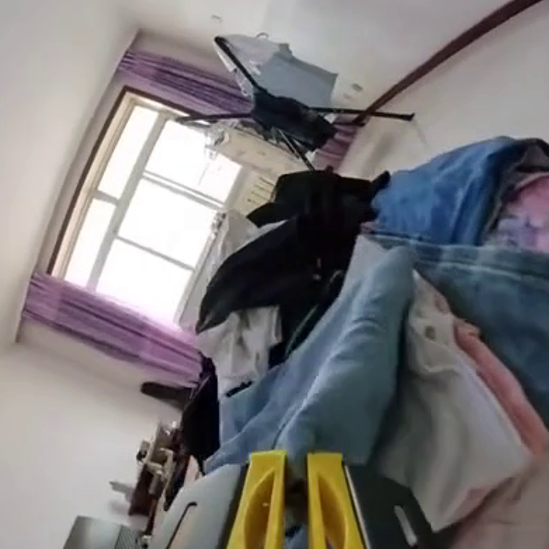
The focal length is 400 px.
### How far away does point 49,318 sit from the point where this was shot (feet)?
12.8 ft

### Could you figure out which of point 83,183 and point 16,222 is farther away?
point 83,183

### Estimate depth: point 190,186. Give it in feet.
13.7 ft

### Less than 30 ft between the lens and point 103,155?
yes

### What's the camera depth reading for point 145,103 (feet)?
13.2 ft

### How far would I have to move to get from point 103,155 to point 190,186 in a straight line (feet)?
3.2 ft

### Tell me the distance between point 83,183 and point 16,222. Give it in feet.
2.8 ft

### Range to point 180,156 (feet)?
13.6 ft

